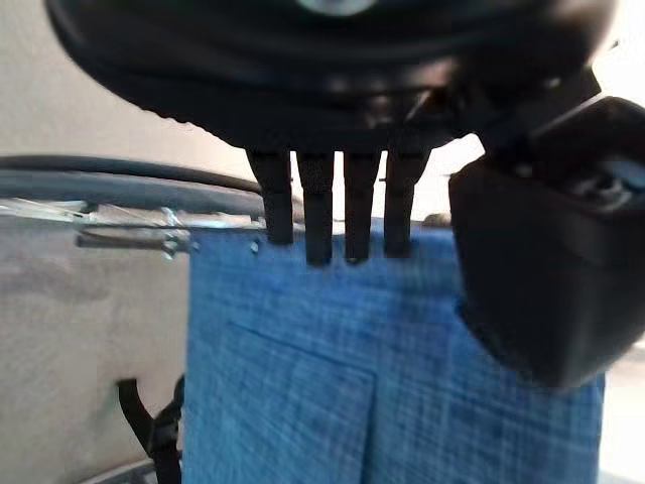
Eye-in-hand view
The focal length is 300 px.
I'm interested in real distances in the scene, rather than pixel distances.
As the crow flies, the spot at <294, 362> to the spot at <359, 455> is 61 mm.
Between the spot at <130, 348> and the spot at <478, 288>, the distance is 715 mm.
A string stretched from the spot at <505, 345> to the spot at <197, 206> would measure 179 mm.
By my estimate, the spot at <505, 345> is 73 mm from the camera.
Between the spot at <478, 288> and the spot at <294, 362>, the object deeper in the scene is the spot at <294, 362>.
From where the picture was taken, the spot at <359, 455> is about 157 mm away.
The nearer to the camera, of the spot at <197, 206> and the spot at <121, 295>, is the spot at <197, 206>.
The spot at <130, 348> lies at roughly 602 mm from the camera.
